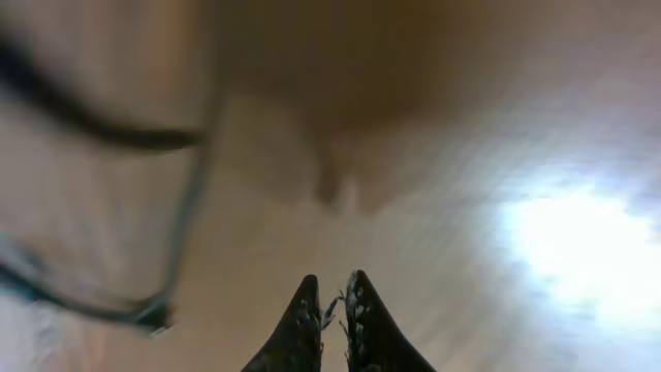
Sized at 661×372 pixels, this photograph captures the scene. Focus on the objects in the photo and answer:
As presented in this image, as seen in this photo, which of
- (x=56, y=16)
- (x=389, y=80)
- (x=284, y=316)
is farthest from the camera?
(x=56, y=16)

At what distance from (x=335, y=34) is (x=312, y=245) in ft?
0.237

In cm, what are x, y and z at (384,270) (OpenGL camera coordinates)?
(2.1, -3.1, -12.0)

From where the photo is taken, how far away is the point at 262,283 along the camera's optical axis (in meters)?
0.143

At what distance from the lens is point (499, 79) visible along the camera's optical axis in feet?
0.265

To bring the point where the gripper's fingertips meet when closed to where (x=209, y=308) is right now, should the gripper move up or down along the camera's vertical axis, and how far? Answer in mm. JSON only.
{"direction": "down", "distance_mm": 26}

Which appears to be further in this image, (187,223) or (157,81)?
(187,223)

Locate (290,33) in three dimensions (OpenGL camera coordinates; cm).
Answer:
(-1.0, 4.1, -9.1)

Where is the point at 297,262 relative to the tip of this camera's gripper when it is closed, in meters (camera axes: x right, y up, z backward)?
(-0.011, 0.004, -0.036)

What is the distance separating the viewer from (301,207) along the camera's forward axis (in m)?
0.117

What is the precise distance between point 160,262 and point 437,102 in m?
0.142

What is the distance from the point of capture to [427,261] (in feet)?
0.369

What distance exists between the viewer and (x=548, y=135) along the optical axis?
3.28 inches

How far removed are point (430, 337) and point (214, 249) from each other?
3.71 inches

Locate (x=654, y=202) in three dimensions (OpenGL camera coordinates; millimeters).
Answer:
(82, -4, -83)

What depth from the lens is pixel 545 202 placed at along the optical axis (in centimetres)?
9.1

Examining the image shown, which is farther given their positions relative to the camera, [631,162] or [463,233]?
[463,233]

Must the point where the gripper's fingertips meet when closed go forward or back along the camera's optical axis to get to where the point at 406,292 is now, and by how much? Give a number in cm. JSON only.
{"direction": "forward", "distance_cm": 2.7}

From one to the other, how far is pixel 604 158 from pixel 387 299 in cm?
8.0

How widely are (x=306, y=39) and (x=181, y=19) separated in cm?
3.9

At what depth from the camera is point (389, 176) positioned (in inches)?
4.00

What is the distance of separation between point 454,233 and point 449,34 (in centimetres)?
5.8

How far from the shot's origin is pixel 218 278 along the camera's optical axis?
0.151 metres

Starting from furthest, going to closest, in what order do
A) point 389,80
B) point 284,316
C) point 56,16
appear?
1. point 56,16
2. point 389,80
3. point 284,316

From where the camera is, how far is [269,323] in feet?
0.511

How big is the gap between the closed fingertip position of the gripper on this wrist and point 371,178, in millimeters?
40

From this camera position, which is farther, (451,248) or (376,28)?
(451,248)
